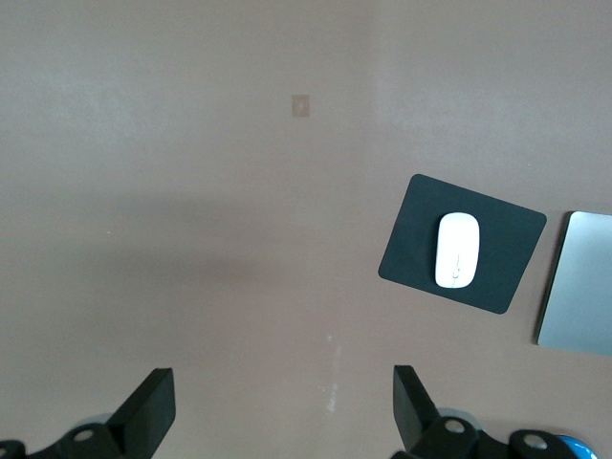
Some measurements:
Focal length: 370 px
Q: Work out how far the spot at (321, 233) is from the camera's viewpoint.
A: 55 cm
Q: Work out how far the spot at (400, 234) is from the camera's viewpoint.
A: 54 cm
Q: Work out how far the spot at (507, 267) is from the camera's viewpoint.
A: 55 cm
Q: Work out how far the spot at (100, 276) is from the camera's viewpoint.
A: 58 cm
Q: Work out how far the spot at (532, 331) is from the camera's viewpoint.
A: 56 cm
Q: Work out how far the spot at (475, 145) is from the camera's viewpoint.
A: 52 cm
